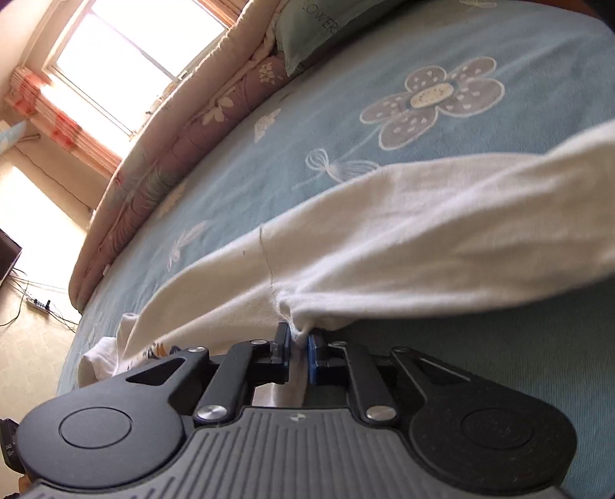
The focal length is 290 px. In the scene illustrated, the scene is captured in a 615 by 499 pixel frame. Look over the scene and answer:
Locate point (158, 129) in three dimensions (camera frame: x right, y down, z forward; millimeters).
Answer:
(-442, -429, 758)

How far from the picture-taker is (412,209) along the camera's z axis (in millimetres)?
143

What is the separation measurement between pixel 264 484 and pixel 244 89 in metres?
0.85

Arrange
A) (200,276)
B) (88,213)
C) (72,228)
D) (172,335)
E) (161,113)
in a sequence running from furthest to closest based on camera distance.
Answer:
1. (88,213)
2. (72,228)
3. (161,113)
4. (200,276)
5. (172,335)

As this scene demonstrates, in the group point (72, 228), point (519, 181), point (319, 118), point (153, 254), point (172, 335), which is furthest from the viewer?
point (72, 228)

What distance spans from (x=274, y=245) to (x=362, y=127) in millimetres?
169

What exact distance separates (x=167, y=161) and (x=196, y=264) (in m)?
0.75

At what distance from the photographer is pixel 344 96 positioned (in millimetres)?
344

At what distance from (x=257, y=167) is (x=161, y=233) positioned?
34.4cm

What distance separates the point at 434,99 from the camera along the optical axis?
21.3 centimetres

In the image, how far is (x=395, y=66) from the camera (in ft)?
0.99

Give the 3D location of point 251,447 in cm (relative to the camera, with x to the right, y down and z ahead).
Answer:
(-0.9, 3.4, 4.6)

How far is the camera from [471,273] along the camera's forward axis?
0.10 meters

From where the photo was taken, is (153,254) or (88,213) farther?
(88,213)

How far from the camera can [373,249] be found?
117 mm

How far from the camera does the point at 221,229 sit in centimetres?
36.1

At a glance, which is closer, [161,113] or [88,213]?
[161,113]

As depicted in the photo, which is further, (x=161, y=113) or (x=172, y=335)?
(x=161, y=113)

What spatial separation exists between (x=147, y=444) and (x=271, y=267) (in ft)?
0.50

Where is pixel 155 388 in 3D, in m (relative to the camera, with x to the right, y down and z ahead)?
(-0.036, 0.031, 0.061)

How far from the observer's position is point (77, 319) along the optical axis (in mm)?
1662

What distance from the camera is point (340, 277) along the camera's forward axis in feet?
0.42

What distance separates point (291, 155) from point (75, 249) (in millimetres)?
2474
